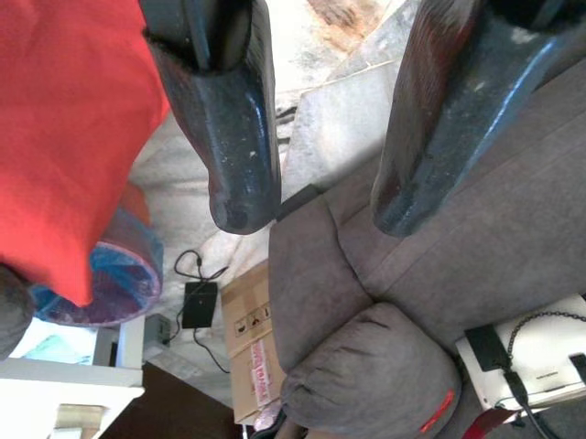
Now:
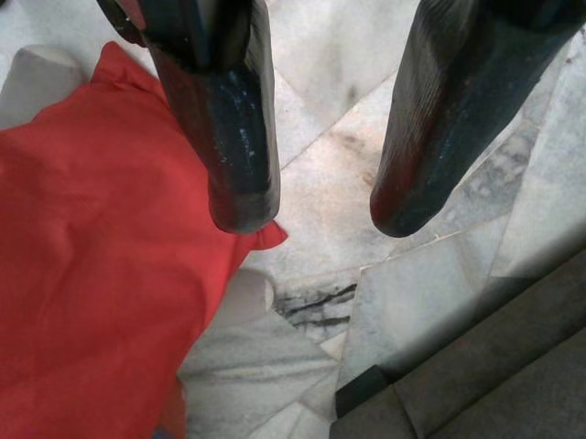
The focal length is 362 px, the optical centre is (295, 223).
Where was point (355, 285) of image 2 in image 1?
[295, 108]
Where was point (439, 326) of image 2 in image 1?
[366, 151]
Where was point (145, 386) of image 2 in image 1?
[115, 141]
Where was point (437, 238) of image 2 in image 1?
[369, 66]
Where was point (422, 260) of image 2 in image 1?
[355, 87]
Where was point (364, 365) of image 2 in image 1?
[302, 183]
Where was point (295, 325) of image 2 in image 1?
hidden
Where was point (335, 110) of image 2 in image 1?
out of view
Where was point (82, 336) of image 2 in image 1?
[59, 86]
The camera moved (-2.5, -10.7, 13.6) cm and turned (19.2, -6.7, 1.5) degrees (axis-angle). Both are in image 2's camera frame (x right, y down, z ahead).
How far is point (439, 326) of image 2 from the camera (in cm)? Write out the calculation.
Same point in image 1: (366, 151)
Lens distortion: small
Corrected for the turn = (366, 151) rotated by (-19.2, 6.7, -1.5) degrees = (410, 271)
Parallax in y = 271 - 326 = -55 px
Pixels from centre = 271 - 223 = 48 px
Depth = (focal length · move down - pixels from centre · move ahead) / parallax = (362 · (-10.7) - 48 · 13.6) / (-55) = (-3873.4 - 652.8) / (-55) = -4526.2 / (-55) = 82.3 cm
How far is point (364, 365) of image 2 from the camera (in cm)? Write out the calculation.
Same point in image 1: (302, 183)
Lens distortion: small
Corrected for the turn = (302, 183) rotated by (-19.2, 6.7, -1.5) degrees = (346, 305)
Parallax in y = 305 - 365 = -60 px
Pixels from centre = 305 - 223 = 82 px
Depth = (focal length · move down - pixels from centre · move ahead) / parallax = (362 · (-10.7) - 82 · 13.6) / (-60) = (-3873.4 - 1115.2) / (-60) = -4988.6 / (-60) = 83.1 cm
